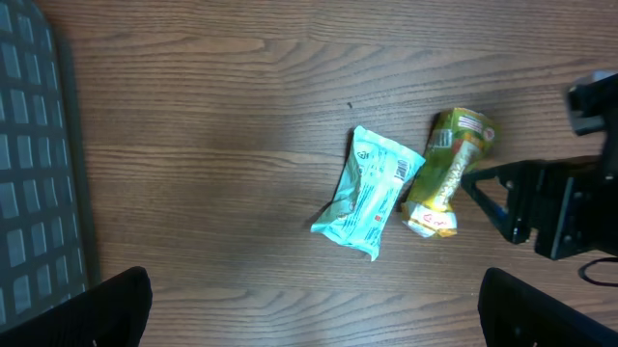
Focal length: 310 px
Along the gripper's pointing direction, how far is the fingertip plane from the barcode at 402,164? Around 9.1 in forward.
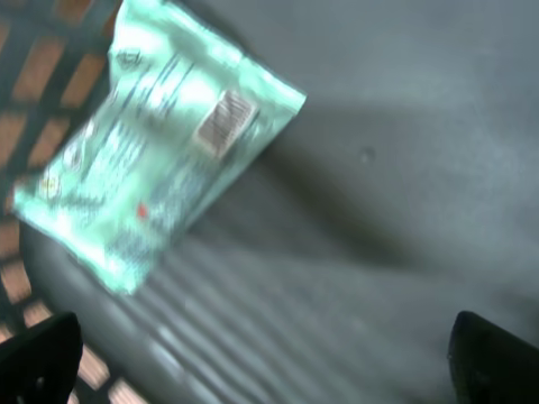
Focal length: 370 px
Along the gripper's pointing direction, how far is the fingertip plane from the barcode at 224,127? Around 3.2 in forward.
